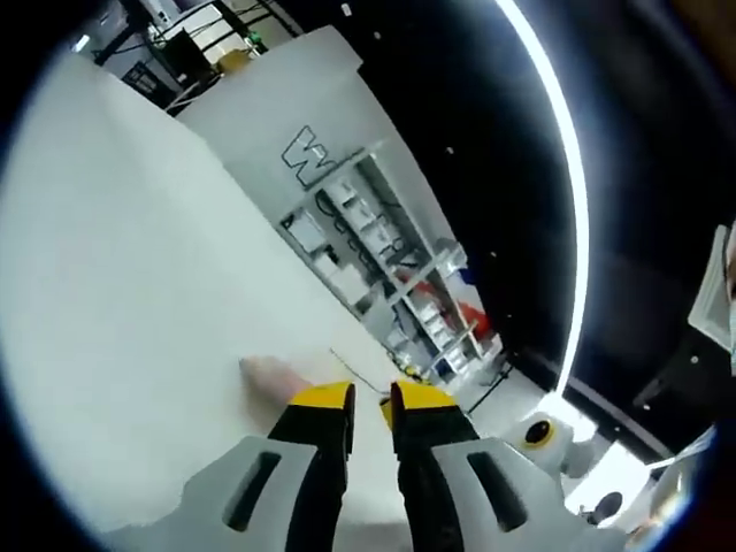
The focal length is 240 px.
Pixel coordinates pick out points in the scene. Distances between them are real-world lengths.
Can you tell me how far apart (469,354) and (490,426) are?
183.9 centimetres

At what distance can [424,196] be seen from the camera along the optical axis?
3373 millimetres

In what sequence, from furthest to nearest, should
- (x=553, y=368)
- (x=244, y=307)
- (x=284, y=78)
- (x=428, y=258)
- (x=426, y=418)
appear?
(x=553, y=368) → (x=428, y=258) → (x=284, y=78) → (x=244, y=307) → (x=426, y=418)

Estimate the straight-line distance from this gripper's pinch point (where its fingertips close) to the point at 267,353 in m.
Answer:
0.142

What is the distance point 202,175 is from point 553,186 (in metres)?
2.856

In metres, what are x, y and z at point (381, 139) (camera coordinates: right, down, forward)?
(0.117, -1.744, 2.774)

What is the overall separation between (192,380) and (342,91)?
3169 millimetres

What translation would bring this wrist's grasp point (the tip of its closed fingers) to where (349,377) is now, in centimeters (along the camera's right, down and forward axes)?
(-3.7, 12.6, 27.2)

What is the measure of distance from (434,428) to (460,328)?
4.519 metres

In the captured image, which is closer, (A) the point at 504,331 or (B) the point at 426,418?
(B) the point at 426,418

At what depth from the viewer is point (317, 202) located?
2.781 meters

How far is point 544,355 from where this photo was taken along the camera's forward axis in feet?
13.239

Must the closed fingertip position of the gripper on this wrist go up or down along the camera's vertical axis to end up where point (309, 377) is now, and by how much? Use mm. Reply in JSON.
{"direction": "down", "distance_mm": 70}

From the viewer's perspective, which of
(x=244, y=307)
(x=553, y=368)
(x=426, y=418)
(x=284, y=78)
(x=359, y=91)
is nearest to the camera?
(x=426, y=418)

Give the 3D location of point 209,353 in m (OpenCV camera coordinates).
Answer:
(-0.116, 0.055, 0.139)

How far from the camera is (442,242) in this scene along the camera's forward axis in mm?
3546

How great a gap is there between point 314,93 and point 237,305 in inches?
115.23

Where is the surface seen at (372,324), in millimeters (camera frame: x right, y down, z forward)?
(0, 406, 2003)

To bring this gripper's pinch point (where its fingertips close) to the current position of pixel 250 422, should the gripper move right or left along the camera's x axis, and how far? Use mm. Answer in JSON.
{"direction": "left", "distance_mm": 77}

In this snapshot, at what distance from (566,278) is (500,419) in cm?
355.7

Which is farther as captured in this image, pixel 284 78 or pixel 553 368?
pixel 553 368

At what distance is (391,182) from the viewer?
2459 millimetres

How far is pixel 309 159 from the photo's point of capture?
2.523 m

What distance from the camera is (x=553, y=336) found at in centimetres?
349.2

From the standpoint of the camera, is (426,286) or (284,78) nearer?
(284,78)

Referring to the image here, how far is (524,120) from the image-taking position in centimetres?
162.9

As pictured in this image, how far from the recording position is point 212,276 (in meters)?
0.221
